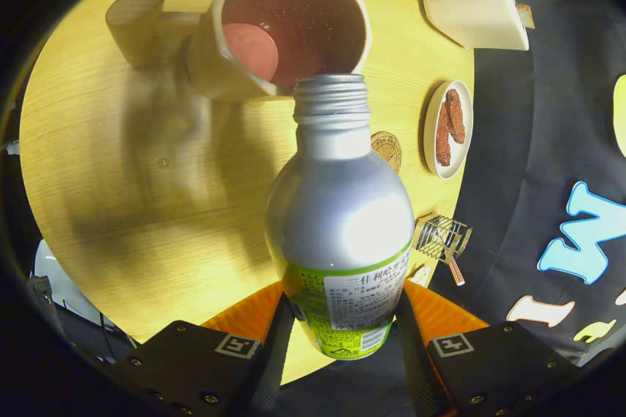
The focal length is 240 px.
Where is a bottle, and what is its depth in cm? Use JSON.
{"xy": [339, 222], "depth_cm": 7.3}
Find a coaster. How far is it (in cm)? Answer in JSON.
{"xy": [388, 148], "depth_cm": 31.1}
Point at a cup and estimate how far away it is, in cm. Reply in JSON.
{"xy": [281, 33], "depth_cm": 14.5}
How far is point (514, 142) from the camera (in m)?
0.529
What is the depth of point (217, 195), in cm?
18.1
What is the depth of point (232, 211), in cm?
19.4
